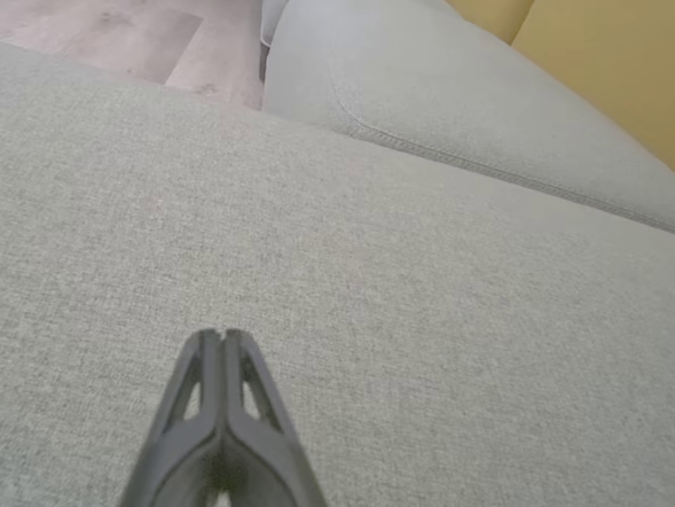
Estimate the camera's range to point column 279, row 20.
Around 1580 mm
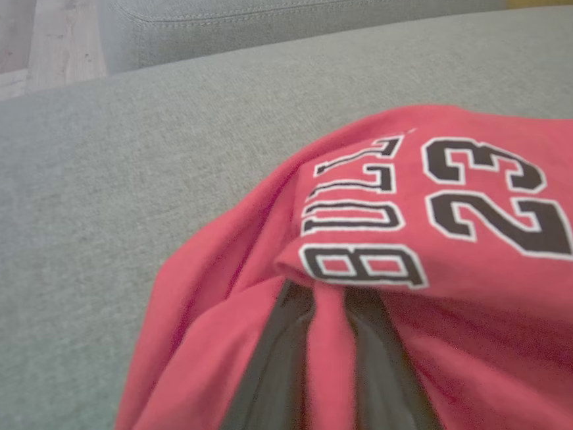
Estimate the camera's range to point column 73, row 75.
Around 857 mm
